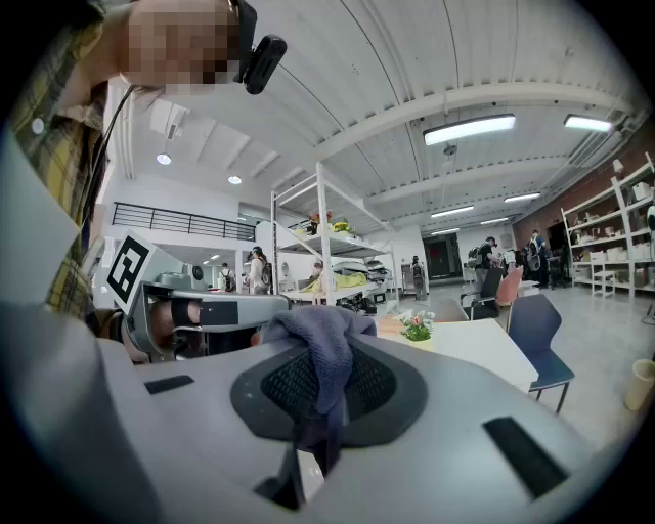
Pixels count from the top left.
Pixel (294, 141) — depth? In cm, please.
Approx. 169.9 centimeters
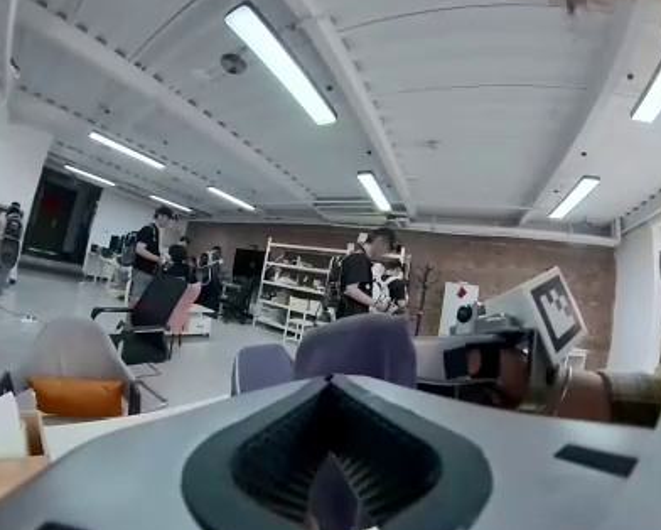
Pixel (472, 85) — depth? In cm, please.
Approx. 170.3 centimeters
